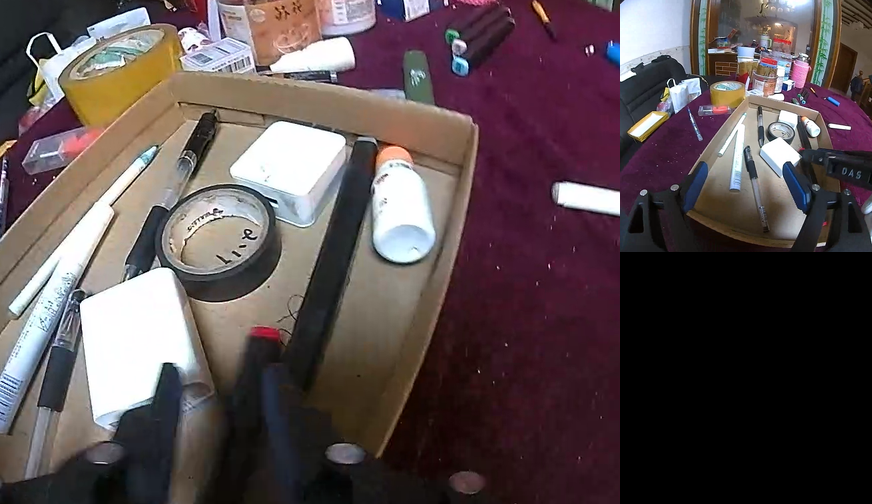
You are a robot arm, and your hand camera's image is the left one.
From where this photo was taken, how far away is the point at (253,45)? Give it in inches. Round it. roughly 11 in
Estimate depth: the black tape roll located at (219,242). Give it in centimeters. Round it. roughly 20 cm
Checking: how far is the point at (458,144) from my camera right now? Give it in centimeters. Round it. roughly 20 cm
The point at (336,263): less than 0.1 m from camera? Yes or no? no
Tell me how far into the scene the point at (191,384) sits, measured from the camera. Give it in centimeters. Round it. roughly 13 cm
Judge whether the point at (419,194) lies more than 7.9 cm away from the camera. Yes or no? yes
